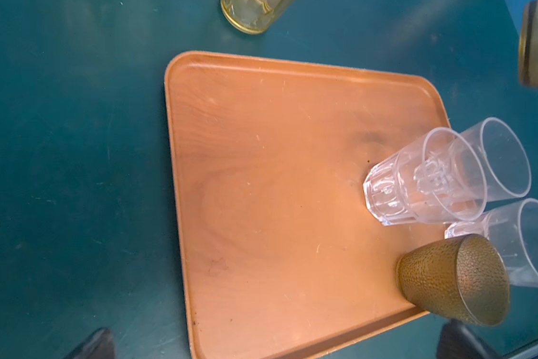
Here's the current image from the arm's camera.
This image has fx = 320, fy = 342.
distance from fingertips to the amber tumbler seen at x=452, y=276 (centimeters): 24
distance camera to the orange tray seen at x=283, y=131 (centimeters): 33
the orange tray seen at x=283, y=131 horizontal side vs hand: right
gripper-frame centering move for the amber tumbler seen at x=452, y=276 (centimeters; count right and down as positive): [15, 12]
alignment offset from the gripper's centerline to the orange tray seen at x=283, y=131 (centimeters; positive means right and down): [1, 4]
